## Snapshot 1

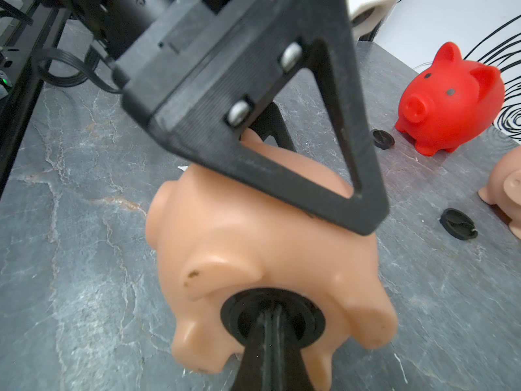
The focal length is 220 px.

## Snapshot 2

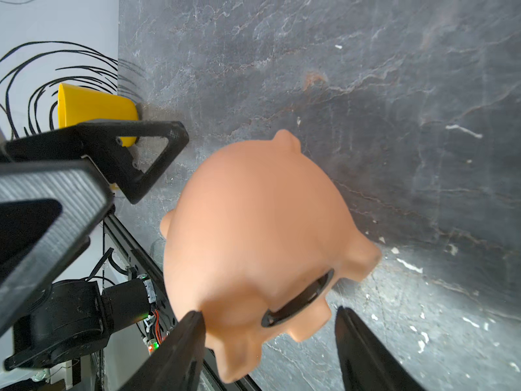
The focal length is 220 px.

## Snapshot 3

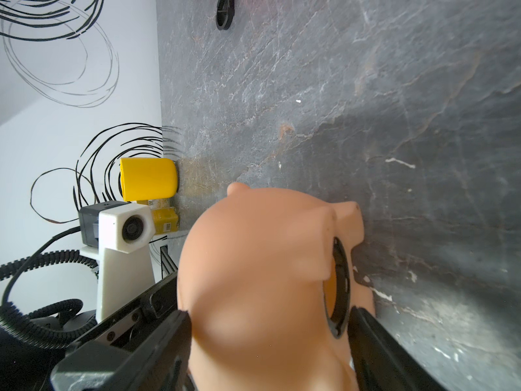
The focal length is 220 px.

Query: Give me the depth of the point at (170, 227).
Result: 19.1 inches.
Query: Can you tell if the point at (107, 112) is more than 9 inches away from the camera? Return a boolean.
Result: True
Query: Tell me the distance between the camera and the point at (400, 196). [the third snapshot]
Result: 4.6 inches.
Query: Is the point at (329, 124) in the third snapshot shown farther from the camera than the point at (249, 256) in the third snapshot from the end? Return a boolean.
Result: True
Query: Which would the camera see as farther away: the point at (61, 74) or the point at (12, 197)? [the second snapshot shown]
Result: The point at (61, 74).
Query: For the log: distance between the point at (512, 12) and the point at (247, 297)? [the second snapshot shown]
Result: 6.5 inches.
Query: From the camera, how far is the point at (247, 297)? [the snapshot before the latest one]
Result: 3.5 inches.
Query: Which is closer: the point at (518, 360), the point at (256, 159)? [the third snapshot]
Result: The point at (518, 360).
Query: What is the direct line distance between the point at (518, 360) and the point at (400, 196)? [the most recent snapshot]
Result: 3.0 inches.
